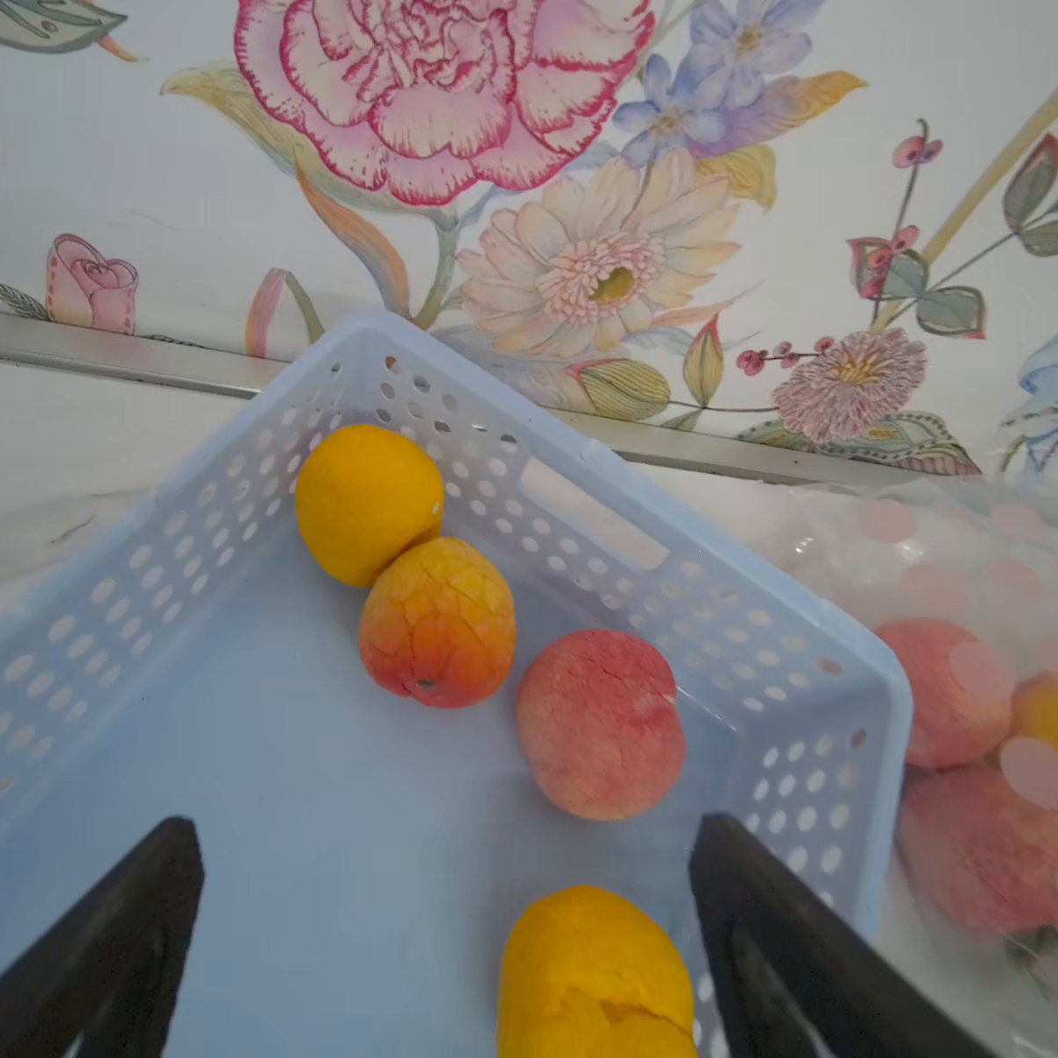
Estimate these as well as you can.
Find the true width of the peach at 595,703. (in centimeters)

About 5.9 cm

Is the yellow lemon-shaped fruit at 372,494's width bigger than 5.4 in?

No

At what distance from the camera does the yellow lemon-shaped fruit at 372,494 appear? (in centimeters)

About 23.0 cm

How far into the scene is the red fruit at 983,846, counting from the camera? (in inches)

About 9.0 in

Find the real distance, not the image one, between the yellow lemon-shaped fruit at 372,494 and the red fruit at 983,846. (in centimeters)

About 26.9 cm

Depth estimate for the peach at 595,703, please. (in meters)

About 0.213 m

